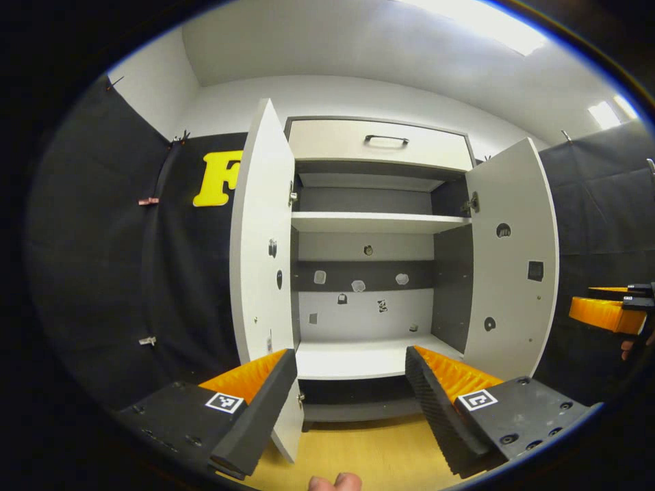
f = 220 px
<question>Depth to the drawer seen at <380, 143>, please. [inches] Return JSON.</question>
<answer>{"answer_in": 20.3}</answer>
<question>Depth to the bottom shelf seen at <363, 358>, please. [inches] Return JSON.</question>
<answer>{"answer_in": 23.0}</answer>
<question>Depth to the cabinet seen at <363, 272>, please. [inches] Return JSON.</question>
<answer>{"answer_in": 30.9}</answer>
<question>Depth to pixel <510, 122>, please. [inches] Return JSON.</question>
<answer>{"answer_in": 57.8}</answer>
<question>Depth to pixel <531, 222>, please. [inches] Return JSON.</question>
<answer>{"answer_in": 10.4}</answer>
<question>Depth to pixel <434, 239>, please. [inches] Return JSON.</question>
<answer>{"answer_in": 30.2}</answer>
